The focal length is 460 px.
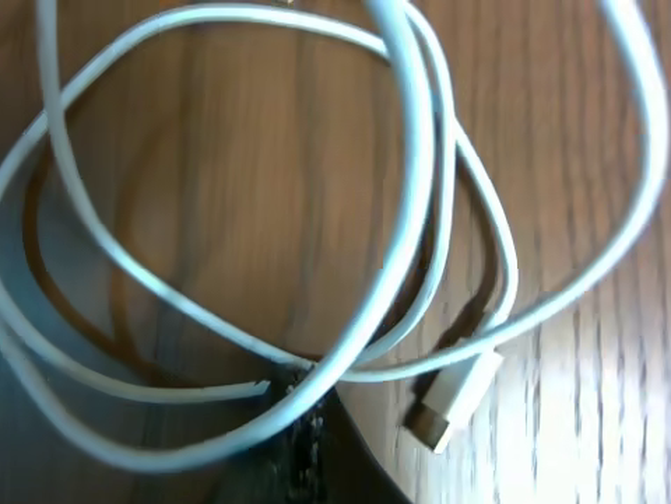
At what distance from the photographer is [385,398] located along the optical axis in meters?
0.100

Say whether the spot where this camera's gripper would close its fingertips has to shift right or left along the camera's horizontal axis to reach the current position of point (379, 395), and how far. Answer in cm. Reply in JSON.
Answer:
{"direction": "right", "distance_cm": 1.9}

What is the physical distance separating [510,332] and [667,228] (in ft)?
0.144

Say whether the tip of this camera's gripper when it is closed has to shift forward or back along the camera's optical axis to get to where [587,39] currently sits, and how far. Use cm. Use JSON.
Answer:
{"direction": "forward", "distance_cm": 1.8}

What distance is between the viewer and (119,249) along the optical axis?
0.096 meters

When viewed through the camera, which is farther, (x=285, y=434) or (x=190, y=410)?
(x=190, y=410)

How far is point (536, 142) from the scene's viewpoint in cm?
10.9

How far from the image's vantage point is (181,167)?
0.331ft

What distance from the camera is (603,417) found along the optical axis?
10.4 cm

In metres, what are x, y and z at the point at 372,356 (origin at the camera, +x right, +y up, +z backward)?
(0.008, -0.023, -0.100)

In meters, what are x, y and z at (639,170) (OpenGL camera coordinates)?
(0.069, 0.019, -0.110)

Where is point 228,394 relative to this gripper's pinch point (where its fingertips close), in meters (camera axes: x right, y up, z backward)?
(-0.013, 0.004, -0.002)

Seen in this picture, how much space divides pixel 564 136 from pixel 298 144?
0.200ft

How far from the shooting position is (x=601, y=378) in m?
0.105

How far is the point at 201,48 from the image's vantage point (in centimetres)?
10.4

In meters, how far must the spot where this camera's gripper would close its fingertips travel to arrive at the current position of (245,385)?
0.011

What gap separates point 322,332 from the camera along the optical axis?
100 millimetres

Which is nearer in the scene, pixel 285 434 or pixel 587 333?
pixel 285 434

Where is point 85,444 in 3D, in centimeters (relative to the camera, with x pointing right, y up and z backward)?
(-5.4, -4.2, -9.3)

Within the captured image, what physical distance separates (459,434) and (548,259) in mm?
43

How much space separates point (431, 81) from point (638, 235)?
5.8 centimetres

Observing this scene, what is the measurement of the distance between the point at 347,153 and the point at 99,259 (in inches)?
2.40

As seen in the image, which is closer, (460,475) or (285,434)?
(285,434)

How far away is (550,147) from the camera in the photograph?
0.109 metres
